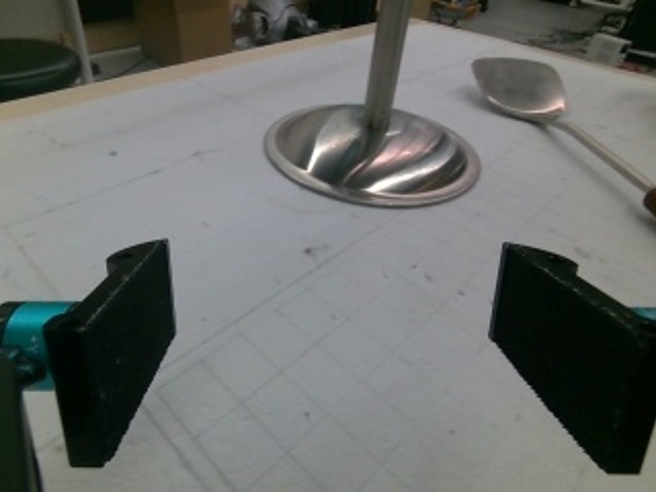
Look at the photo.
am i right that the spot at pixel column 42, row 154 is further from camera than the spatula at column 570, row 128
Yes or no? no
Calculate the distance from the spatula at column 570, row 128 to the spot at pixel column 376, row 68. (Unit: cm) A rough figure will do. 17
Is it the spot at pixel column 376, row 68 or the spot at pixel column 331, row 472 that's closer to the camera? spot at pixel column 331, row 472
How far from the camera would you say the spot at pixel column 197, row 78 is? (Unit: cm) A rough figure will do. 40
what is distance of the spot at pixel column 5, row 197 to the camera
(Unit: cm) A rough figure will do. 23
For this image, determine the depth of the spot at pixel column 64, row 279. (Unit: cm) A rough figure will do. 19
